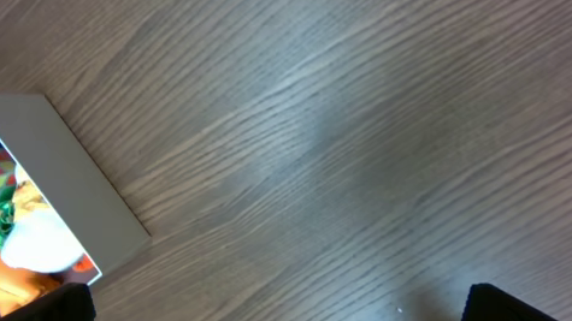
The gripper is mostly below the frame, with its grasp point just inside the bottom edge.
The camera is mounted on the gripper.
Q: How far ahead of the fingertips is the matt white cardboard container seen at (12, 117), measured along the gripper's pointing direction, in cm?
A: 26.3 cm
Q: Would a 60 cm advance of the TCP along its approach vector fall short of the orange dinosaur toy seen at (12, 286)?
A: no
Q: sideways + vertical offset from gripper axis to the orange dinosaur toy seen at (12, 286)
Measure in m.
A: 0.262 m to the left, then 0.203 m down
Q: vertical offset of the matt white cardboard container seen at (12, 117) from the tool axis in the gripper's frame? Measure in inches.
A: 1.5 in down
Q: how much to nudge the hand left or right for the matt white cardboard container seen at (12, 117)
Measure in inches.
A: 9.3 in to the left
